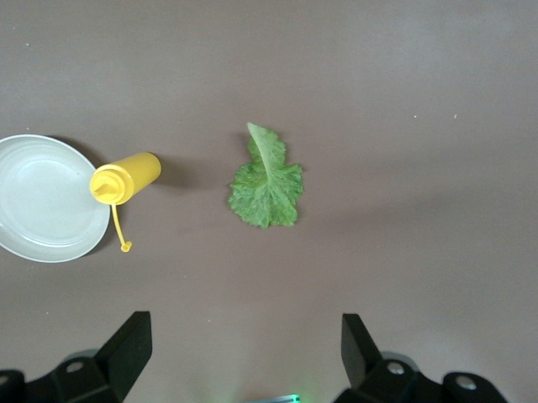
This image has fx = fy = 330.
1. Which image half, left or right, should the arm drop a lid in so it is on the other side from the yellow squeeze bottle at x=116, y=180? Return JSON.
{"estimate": "right"}
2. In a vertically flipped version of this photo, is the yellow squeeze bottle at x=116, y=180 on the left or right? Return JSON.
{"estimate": "left"}
